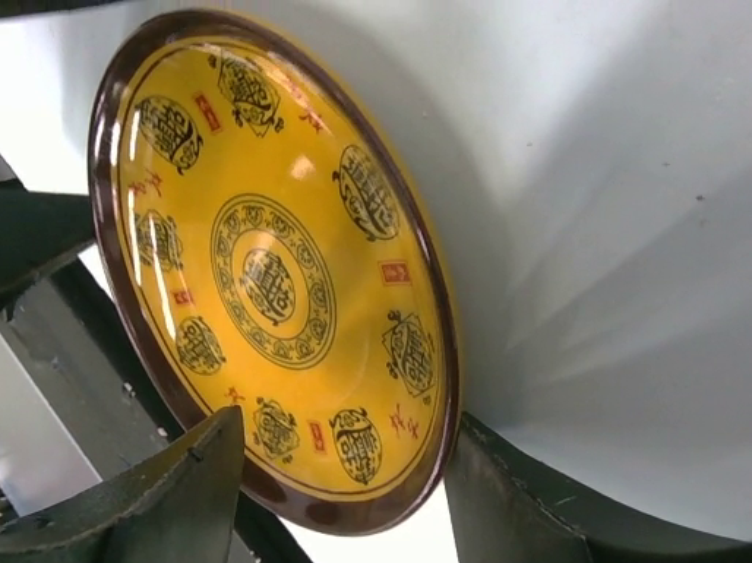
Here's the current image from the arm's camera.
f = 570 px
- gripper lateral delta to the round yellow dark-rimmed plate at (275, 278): 2.1cm left
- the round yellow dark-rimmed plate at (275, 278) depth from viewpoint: 16.5cm
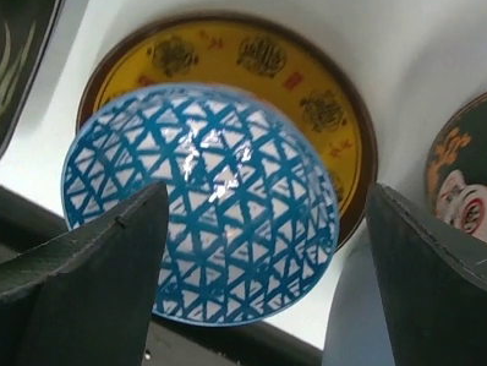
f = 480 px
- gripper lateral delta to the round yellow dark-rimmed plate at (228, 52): 1.8cm left
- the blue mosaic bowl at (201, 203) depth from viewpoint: 24.5cm
